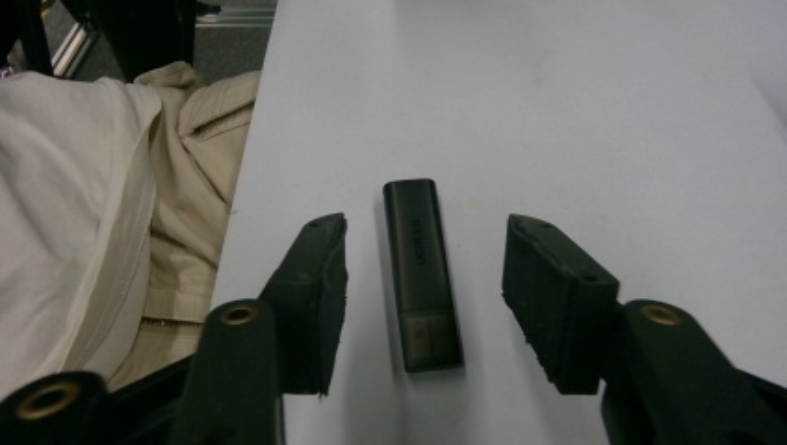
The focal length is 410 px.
> how long is the dark adapter
[A] 130 millimeters
[B] 272 millimeters
[C] 570 millimeters
[D] 62 millimeters
D
> Set the gripper width for the dark adapter: how wide is it in mm?
17 millimeters.
> please estimate depth for the dark adapter
[A] 188 millimeters
[B] 123 millimeters
B
